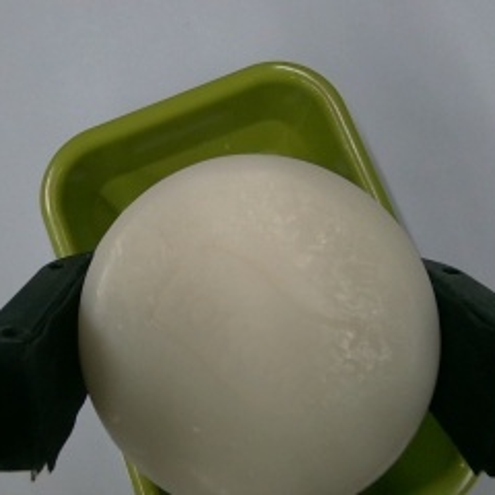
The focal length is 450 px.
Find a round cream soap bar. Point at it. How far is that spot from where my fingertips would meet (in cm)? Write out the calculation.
Where the fingertips would meet: at (236, 273), depth: about 11.2 cm
Round cream soap bar: at (260, 322), depth: about 7.0 cm
Ahead = object depth - fingertip depth = 7.0 - 11.2 = -4.2 cm
Right of the fingertips: about 0.0 cm
Down from the fingertips: about 0.5 cm
Straight-line distance = sqrt(ahead^2 + right^2 + down^2) = sqrt((-4.2)^2 + 0.0^2 + 0.5^2) = 4.2 cm
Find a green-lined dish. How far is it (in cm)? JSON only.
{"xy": [271, 110], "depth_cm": 13.8}
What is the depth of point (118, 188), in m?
0.147
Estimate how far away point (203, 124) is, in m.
0.136
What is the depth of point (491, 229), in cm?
15.1
